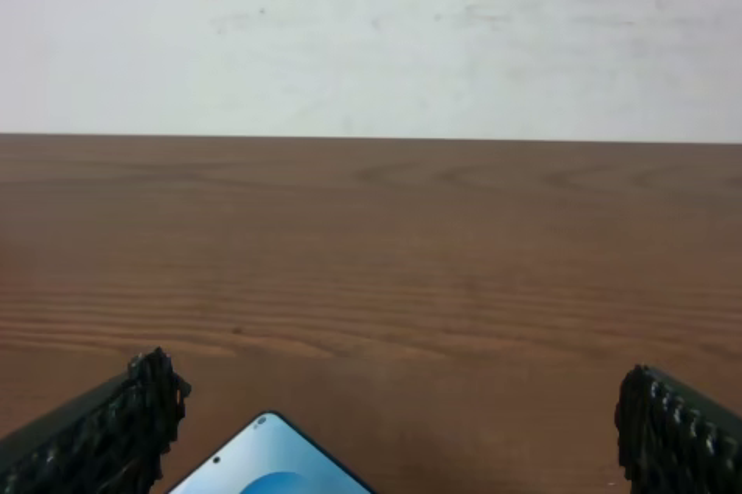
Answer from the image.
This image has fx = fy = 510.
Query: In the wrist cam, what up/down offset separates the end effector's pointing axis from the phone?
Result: Target offset 148 mm down.
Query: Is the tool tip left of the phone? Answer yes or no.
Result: no
